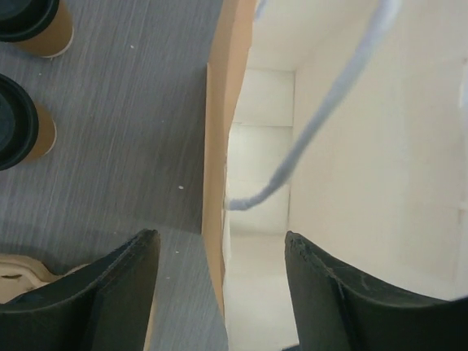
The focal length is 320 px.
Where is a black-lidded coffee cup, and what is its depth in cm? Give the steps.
Location: (11, 129)
Edge pixels: (11, 80), (11, 166)
Size in pixels = 166 − 80 = 86 px
Real size ≈ 7.4 cm
Distance = focal length × real size ÷ size in pixels = 320 × 7.4 ÷ 86 = 27.5 cm
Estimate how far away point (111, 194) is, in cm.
38.2
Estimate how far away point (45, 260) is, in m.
0.378
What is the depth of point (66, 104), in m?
0.366
